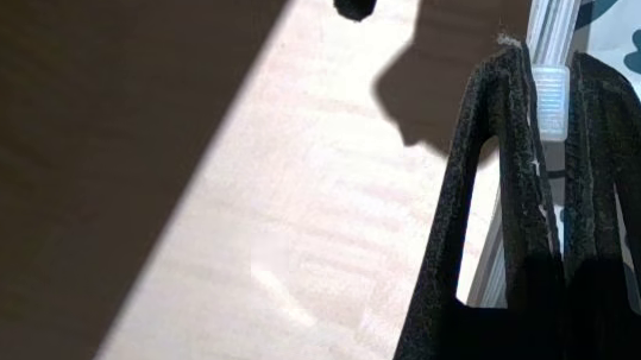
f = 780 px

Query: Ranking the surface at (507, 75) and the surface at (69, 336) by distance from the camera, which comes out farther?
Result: surface at (69, 336)
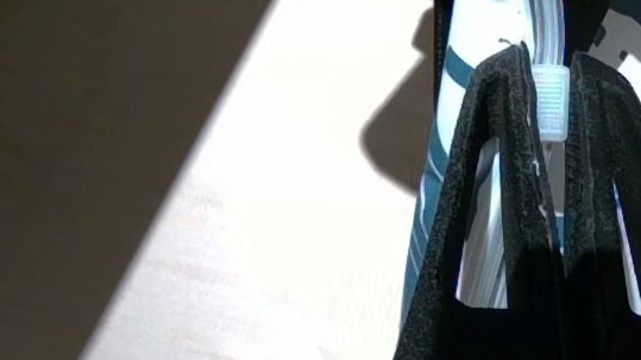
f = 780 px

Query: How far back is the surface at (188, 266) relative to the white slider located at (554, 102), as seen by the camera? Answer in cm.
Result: 16.9
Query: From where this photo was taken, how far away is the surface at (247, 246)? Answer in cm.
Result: 27.4
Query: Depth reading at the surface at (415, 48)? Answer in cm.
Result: 27.7
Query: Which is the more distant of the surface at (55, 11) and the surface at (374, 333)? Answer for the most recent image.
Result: surface at (55, 11)
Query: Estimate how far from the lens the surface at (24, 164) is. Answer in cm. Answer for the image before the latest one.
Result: 31.3
